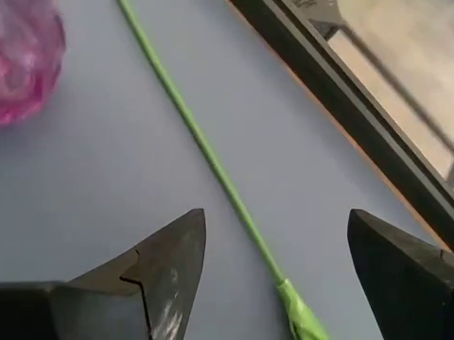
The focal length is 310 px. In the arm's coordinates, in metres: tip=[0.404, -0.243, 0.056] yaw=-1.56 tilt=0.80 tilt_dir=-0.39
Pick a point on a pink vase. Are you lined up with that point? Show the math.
Pink vase: pixel (3, 33)
Going straight down, the gripper lands at: (231, 242)
Gap right in the image ≈ -0.091 m
Gap up in the image ≈ 0.047 m
Image right, in the arm's axes = (cos(yaw), sin(yaw)) = (cos(-1.56), sin(-1.56)) = (0.011, -1.000)
Image up, in the arm's axes = (-sin(yaw), cos(yaw)) = (1.000, 0.011)
Move = gap right × image right + gap up × image up = -0.091 × (0.011, -1.000) + 0.047 × (1.000, 0.011) = (0.046, 0.092) m
Target = tip + move = (0.404, -0.243) + (0.046, 0.092) = (0.450, -0.151) m
Length of the move = √(0.046² + 0.092²) = 0.103 m
Lined up (within 0.02 m)? 0.103 ≥ 0.02, so no
